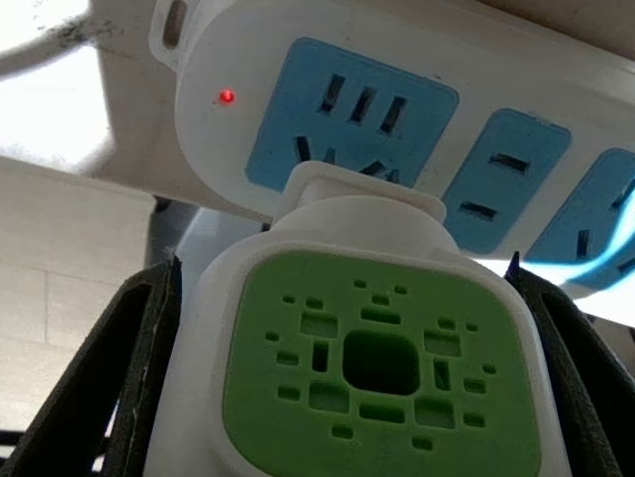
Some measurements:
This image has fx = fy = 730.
For this image, is the white power strip at column 273, row 1 less than 6.7 cm away from the camera?
No
Please tell me whether the spot at pixel column 381, row 25 or the spot at pixel column 563, row 201 is farther from the camera.
spot at pixel column 563, row 201
Between the spot at pixel column 192, row 124 and the spot at pixel column 338, row 210, which is further from where the shot was taken?
spot at pixel column 192, row 124
So how far away from us is the spot at pixel column 200, row 372 in this picture, in cm? Leave out the unit.
8.1
how far away is the spot at pixel column 522, row 98 from the camera in this shot
[cm] Leave out the unit.
14.1
Length of the straight line joining the white power strip at column 273, row 1 and the spot at pixel column 192, row 124, in cm? Leave out the unit.
2.9
How far into the scene is the spot at pixel column 220, row 108, counting from the camera, in cm? Leave out the unit.
14.4
Compute the norm of the vector from the spot at pixel column 381, row 25 to the spot at pixel column 200, row 372. [cm] Leave out the unit.
7.9
